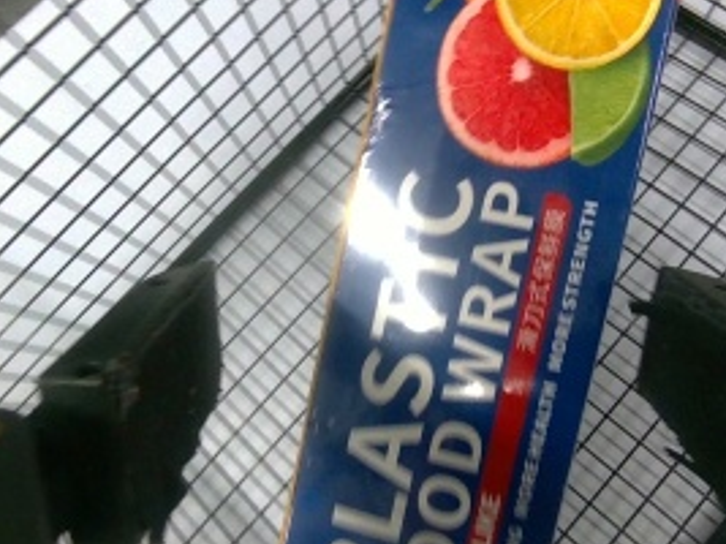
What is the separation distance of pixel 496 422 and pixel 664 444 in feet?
0.377

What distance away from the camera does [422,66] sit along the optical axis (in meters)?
0.110

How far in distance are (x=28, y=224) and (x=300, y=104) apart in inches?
4.19

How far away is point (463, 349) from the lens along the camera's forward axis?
0.359ft

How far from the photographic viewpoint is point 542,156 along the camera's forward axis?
10.6 cm

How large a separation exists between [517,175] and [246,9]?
111mm

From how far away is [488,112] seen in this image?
10.8 centimetres

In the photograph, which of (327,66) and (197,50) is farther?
(327,66)

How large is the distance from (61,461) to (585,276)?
3.41 inches

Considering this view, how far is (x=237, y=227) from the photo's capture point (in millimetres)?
235

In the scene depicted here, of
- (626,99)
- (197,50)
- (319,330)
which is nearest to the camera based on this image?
(626,99)

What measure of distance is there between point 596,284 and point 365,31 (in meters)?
0.162

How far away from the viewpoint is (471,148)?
0.108m

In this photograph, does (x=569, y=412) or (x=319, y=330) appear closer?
(x=569, y=412)

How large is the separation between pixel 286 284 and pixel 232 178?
46 millimetres

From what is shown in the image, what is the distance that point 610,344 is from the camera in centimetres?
20.2

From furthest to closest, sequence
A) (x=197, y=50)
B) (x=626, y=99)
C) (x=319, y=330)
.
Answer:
(x=319, y=330) → (x=197, y=50) → (x=626, y=99)

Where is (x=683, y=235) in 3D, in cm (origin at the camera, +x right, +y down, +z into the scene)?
(11.4, -1.3, 20.8)

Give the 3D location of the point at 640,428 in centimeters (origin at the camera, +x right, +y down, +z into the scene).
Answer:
(9.2, 5.2, 19.4)

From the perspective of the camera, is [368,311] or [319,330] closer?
[368,311]

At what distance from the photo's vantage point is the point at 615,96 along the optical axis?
10.4 centimetres

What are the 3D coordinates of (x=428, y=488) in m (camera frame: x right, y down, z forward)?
(0.012, 0.041, 0.111)

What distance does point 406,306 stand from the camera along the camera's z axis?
11.1 cm
